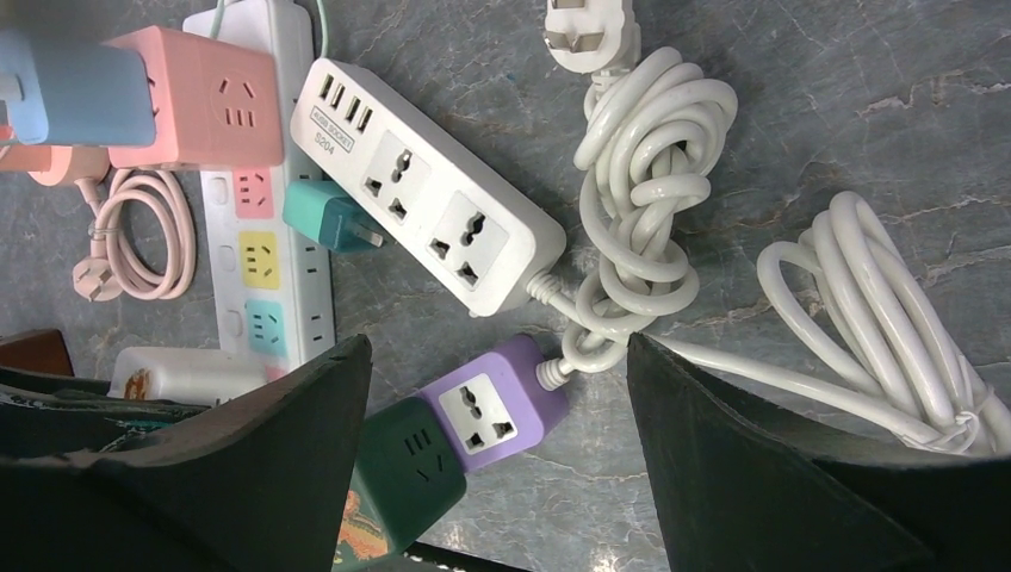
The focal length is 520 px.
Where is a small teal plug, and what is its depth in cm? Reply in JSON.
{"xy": [324, 213], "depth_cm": 26.1}
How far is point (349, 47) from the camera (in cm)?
28.8
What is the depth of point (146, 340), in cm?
43.8
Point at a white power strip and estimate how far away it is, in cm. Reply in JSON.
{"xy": [482, 237], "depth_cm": 22.7}
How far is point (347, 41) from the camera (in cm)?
28.7
